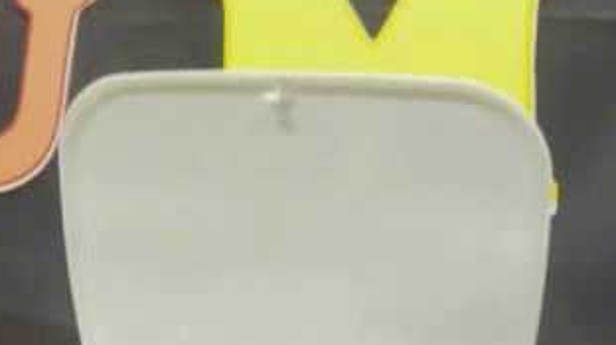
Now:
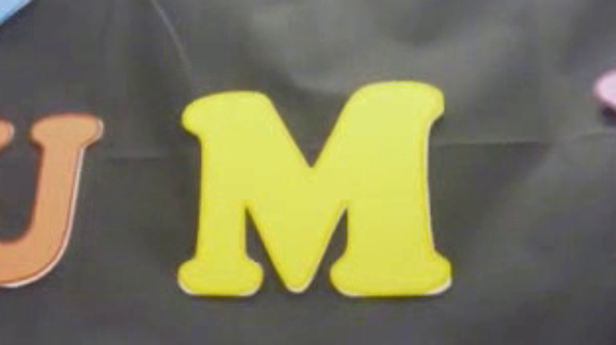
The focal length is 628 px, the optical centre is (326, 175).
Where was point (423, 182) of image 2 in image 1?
[529, 65]
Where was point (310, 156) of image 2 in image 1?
[372, 23]
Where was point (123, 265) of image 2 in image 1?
hidden
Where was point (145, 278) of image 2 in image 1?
hidden
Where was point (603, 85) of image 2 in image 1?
out of view
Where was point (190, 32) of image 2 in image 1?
out of view
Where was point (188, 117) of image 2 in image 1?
out of view
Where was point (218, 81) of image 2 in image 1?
out of view
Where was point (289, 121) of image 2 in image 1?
out of view
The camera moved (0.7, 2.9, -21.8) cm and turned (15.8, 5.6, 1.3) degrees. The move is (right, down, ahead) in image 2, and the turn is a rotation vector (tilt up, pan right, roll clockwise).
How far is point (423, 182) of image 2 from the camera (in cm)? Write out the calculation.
Same point in image 1: (529, 65)
Lens distortion: too large to triangulate
Depth ~ 76.3 cm
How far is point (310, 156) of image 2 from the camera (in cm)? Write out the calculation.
Same point in image 1: (372, 23)
Lens distortion: too large to triangulate
Depth ~ 80.3 cm
